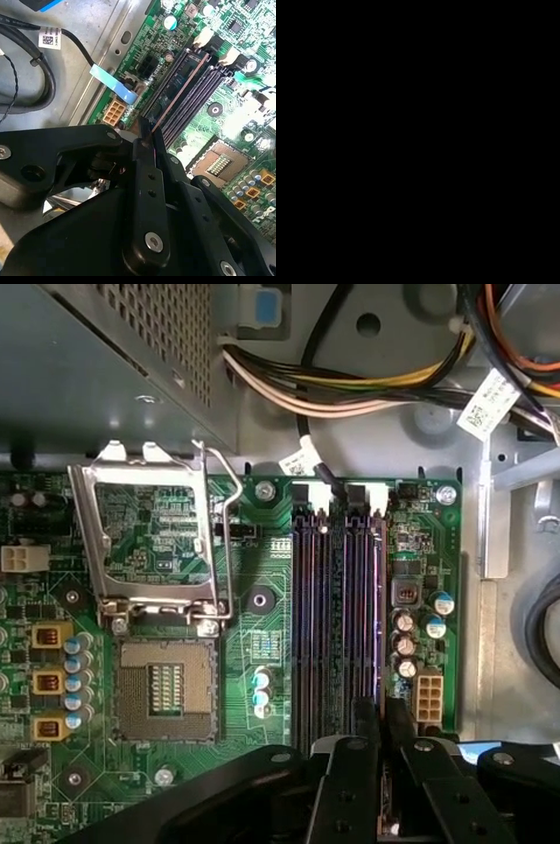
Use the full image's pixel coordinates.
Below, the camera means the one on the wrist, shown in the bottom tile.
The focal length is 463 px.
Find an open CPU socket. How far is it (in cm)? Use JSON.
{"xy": [160, 687], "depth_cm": 18.4}
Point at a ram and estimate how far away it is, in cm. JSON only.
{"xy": [379, 633], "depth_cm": 17.3}
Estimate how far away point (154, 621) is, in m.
0.182
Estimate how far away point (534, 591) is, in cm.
20.1
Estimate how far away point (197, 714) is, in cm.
18.5
